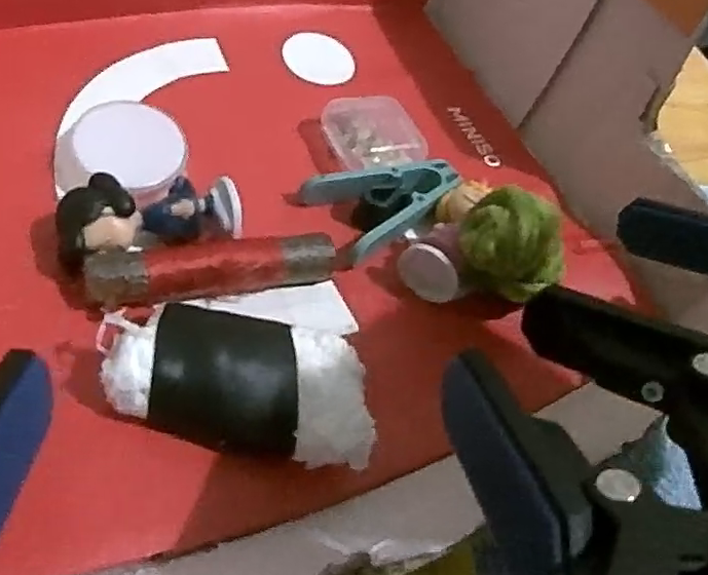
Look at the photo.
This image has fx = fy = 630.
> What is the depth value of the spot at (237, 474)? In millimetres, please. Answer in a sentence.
The estimated depth of the spot at (237, 474) from the camera is 151 millimetres.
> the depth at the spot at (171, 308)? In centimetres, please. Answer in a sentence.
In camera coordinates, the spot at (171, 308) has a depth of 15.1 centimetres.
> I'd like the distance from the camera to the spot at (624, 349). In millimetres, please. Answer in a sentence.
The range from the camera to the spot at (624, 349) is 133 millimetres.
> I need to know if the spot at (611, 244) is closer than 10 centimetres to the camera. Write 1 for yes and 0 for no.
0
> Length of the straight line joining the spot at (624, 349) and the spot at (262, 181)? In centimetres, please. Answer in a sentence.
A straight line from the spot at (624, 349) to the spot at (262, 181) would be 13.0 centimetres long.
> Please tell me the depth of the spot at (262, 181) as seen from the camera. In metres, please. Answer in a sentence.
The distance between the lens and the spot at (262, 181) is 0.210 metres.
